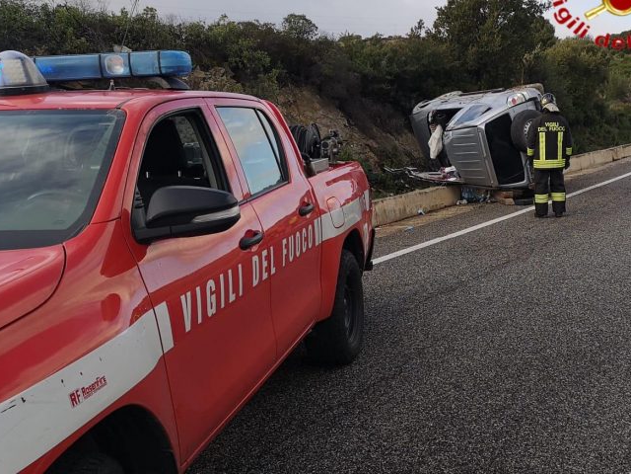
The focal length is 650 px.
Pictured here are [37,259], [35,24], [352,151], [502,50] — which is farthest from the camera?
[502,50]

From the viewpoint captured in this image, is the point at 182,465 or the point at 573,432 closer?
the point at 182,465

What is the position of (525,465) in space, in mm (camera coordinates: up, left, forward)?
(-1103, -1018, 3121)

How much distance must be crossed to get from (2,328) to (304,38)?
16.6m

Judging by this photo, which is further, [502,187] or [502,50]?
[502,50]

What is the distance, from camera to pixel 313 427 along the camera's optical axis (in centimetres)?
362

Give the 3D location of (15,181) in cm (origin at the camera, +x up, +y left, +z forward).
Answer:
(20, 108, 238)

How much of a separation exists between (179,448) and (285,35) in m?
15.7

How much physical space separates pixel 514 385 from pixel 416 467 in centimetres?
116

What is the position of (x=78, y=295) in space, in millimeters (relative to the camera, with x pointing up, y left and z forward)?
(-167, 674, 1879)

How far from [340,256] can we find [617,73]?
52.9 meters

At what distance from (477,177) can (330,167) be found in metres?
8.44

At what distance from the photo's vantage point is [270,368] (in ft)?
10.5

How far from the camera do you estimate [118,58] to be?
323 cm

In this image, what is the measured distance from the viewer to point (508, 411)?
3684 mm

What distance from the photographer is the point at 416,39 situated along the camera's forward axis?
20767 millimetres

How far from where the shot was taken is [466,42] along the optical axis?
70.4 feet

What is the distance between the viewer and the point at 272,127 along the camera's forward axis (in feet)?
13.0

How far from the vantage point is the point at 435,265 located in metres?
7.33

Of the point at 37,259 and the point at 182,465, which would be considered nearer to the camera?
the point at 37,259

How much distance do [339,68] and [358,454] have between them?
50.4 feet

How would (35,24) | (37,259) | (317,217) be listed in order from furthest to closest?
(35,24) > (317,217) > (37,259)

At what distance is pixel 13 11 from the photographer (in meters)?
11.6
